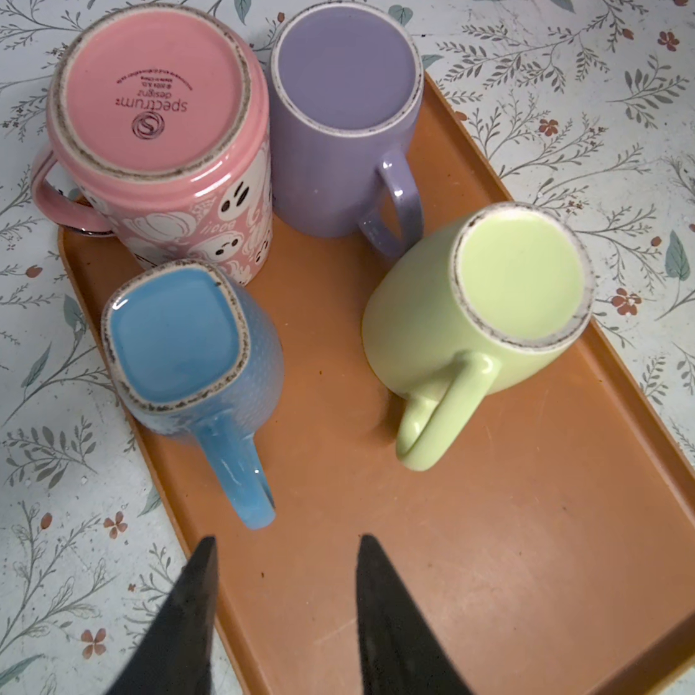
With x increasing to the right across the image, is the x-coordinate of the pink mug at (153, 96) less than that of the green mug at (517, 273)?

yes

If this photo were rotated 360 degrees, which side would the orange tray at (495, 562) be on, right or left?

right

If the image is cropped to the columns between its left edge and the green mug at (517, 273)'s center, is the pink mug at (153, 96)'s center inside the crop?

yes

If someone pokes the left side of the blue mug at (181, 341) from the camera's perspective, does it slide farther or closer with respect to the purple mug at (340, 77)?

closer

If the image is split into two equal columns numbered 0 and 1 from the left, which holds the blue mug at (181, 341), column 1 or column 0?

column 0

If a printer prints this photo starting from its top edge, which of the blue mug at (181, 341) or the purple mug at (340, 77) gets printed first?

the purple mug

